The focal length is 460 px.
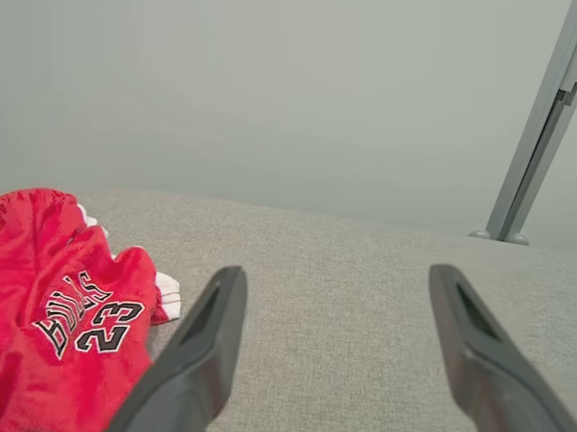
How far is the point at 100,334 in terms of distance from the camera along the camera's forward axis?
0.258 metres

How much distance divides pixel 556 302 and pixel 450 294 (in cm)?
33.6

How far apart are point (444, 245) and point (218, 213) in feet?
0.717

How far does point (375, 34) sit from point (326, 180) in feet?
0.745

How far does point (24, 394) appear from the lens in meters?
0.214

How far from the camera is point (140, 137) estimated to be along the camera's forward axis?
74.0 centimetres

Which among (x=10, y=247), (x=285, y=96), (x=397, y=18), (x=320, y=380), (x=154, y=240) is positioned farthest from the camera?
(x=285, y=96)

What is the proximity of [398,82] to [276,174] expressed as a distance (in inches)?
9.15

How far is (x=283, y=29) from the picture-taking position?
0.644 m

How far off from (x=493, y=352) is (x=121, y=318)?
0.756ft

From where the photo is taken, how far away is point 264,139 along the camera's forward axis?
0.719m

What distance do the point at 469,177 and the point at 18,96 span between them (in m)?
0.689

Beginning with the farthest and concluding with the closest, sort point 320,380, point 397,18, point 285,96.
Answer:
point 285,96
point 397,18
point 320,380

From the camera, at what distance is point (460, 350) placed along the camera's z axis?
0.076 metres

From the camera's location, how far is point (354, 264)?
14.97 inches

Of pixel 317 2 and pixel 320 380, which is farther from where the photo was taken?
pixel 317 2

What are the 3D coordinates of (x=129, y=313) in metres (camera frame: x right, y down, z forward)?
(-0.088, 0.055, 0.266)

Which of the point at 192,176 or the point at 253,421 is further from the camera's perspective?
the point at 192,176

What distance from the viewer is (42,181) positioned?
0.791 metres

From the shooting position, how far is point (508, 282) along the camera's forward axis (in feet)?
1.242

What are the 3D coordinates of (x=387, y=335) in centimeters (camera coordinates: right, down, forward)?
(6.6, 8.1, 30.0)

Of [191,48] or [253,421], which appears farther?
[191,48]

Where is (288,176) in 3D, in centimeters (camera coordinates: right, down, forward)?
(0.1, -6.2, 74.3)
